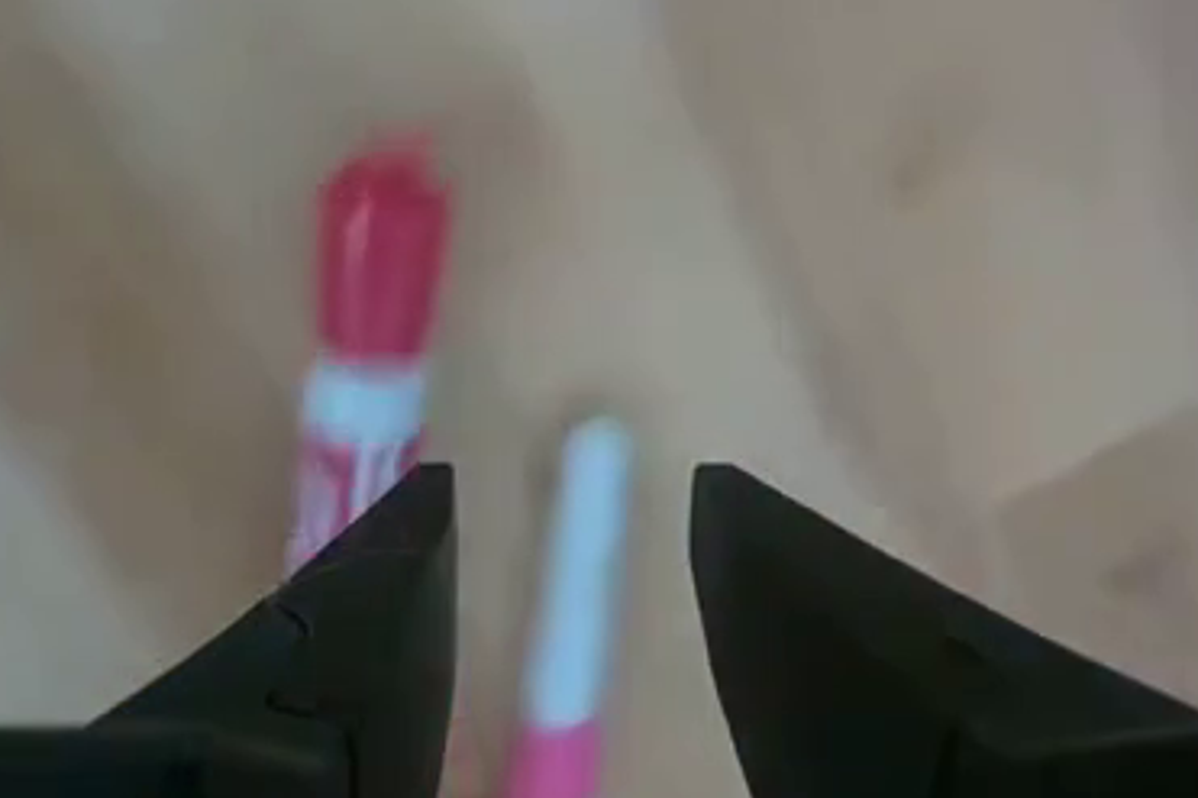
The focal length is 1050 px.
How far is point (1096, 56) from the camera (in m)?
0.157
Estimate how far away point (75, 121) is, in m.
0.141
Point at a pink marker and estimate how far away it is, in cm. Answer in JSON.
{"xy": [553, 770], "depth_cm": 18.0}
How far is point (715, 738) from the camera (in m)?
0.193
